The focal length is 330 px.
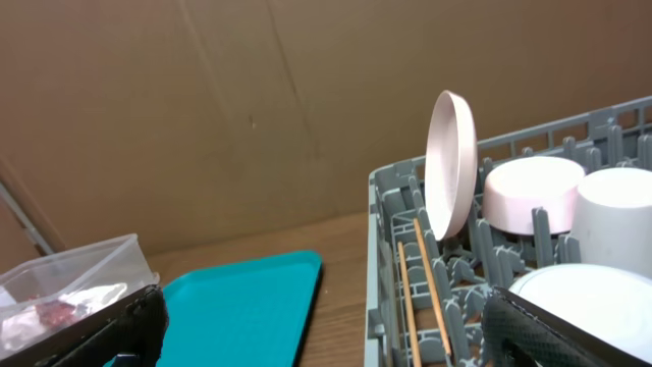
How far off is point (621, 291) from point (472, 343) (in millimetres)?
130

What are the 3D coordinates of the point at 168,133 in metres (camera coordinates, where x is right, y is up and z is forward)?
(-0.314, 0.100, 0.669)

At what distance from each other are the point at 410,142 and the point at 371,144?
0.069 m

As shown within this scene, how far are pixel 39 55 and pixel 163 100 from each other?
0.895ft

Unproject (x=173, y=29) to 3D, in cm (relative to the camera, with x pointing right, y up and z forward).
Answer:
(-26.8, 27.5, 58.9)

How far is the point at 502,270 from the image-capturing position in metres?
0.278

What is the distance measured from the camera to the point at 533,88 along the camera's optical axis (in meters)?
0.529

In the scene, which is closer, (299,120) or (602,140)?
(602,140)

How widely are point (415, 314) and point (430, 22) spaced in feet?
1.422

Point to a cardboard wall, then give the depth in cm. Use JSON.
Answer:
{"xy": [256, 102], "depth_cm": 61.3}

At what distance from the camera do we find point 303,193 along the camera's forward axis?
66.8cm

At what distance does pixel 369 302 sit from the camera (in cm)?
25.5

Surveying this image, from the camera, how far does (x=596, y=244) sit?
0.269 m

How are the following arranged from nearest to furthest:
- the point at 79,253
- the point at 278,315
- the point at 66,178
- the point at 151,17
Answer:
1. the point at 278,315
2. the point at 151,17
3. the point at 79,253
4. the point at 66,178

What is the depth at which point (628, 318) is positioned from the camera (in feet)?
0.601

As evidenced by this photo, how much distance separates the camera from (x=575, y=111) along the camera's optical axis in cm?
53.1

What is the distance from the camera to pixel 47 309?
1.651 feet

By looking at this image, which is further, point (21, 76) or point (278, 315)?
point (21, 76)
